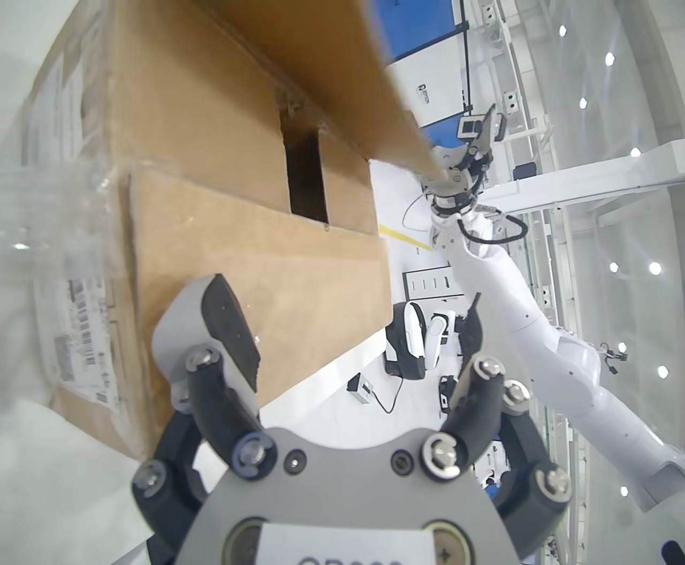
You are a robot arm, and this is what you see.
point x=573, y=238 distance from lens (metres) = 5.32
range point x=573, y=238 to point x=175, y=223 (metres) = 7.27
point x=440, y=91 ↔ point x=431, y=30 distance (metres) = 0.80
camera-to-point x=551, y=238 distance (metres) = 5.58
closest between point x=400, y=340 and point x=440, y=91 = point x=400, y=340
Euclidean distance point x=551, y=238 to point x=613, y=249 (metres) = 1.14
